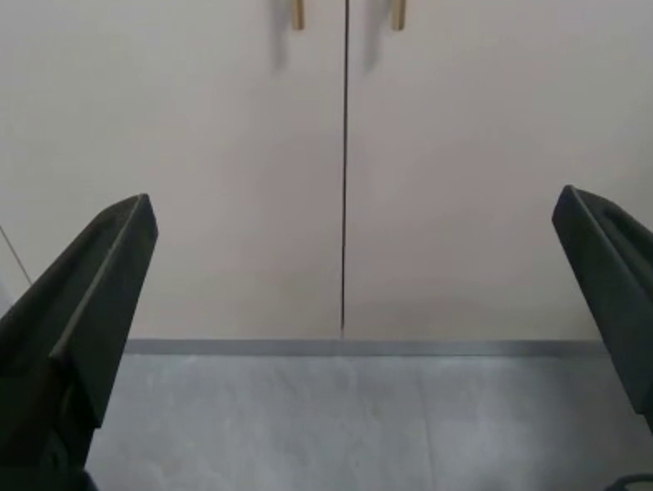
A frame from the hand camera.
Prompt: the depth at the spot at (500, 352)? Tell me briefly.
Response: Somewhere near 90.5 centimeters.

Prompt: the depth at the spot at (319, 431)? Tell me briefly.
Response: Somewhere near 82.3 centimeters.

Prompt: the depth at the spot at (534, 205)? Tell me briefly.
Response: Somewhere near 61.3 centimeters.

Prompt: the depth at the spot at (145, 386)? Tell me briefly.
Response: Somewhere near 88.2 centimeters.

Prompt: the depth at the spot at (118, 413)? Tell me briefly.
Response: Somewhere near 84.7 centimeters.

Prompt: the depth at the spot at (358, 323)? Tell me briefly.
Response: Somewhere near 77.2 centimeters.

